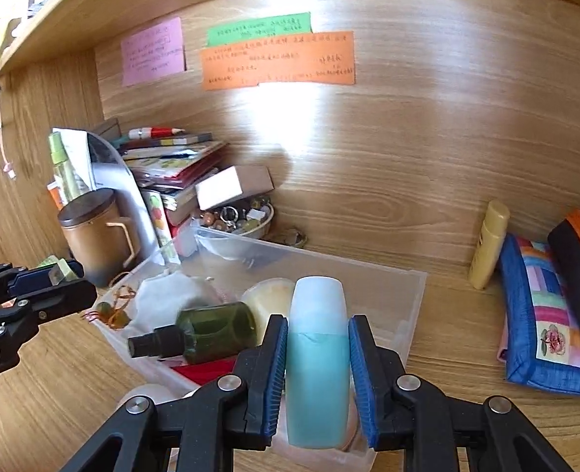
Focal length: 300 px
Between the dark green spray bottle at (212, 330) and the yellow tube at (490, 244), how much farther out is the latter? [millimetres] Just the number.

73

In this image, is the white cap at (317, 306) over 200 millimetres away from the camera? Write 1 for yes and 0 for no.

0

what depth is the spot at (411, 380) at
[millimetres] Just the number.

74

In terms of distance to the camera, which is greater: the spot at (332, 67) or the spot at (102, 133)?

spot at (102, 133)

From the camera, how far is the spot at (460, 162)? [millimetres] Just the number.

296

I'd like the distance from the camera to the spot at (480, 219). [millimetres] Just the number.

314

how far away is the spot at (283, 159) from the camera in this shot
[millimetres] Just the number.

390

